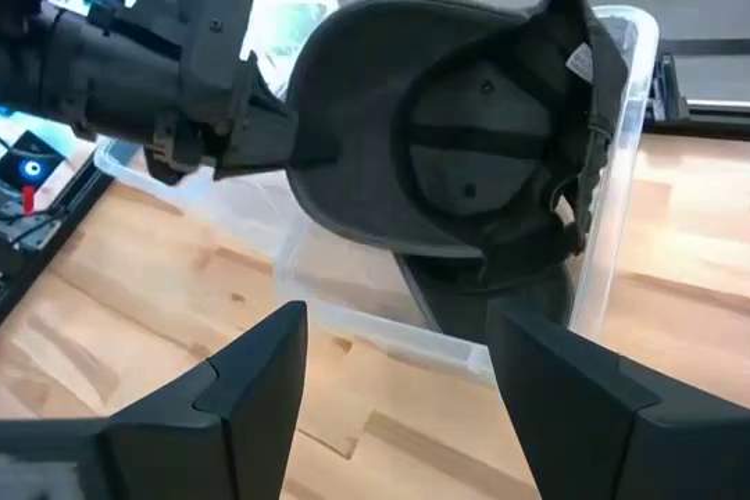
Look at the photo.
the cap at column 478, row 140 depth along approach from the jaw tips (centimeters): 22.0
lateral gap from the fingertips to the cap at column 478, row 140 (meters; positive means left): -0.067
